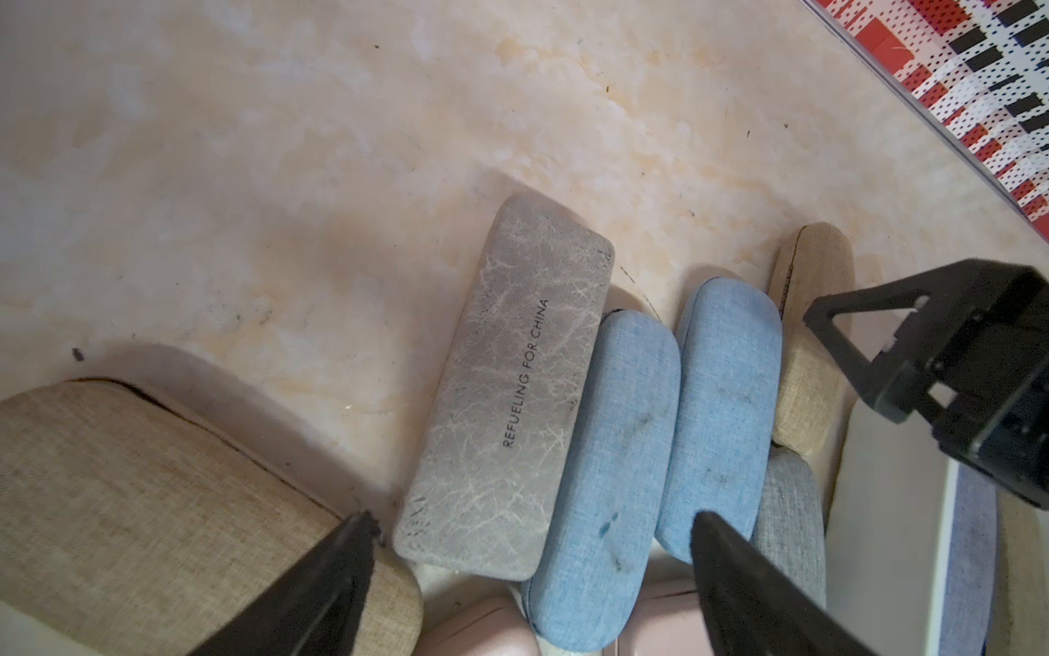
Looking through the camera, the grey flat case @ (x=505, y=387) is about 16.5 centimetres away.
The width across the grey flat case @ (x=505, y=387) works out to 6.5 centimetres.
